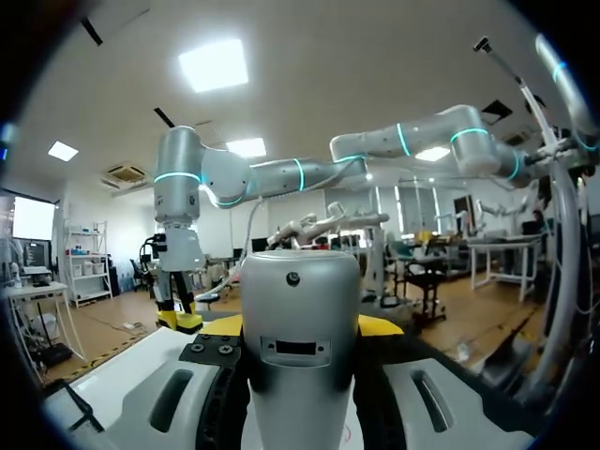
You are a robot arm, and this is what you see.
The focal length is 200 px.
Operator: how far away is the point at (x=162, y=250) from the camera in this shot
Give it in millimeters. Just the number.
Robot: 281
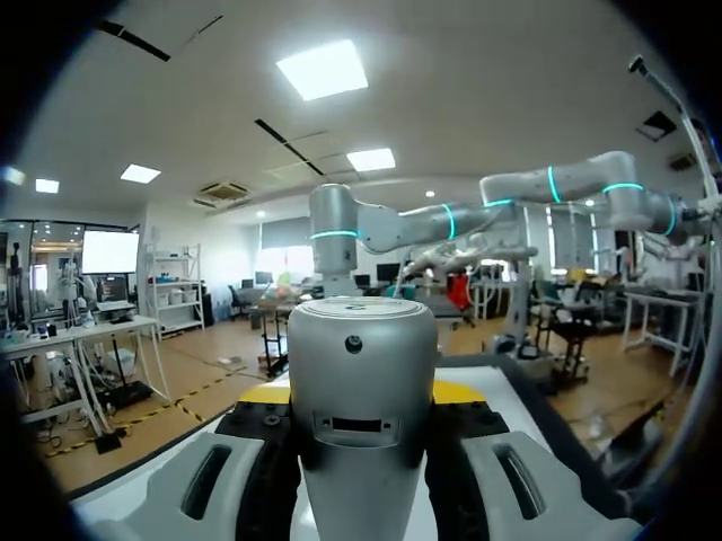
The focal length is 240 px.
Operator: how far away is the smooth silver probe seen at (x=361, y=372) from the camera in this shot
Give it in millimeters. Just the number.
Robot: 65
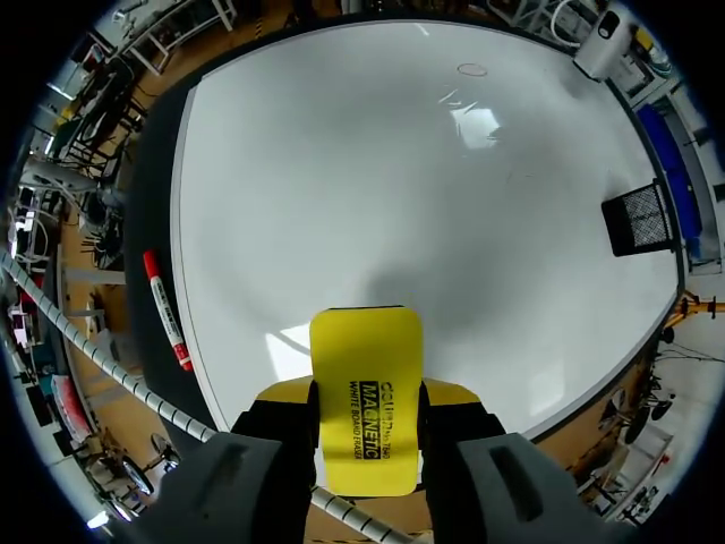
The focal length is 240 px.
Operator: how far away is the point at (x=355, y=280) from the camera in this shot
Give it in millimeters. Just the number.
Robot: 183
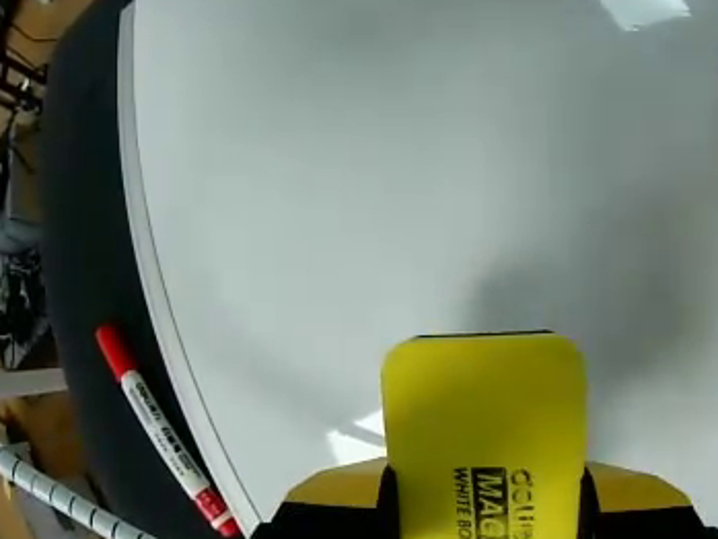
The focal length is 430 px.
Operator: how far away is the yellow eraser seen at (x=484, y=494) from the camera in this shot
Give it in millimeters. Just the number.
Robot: 84
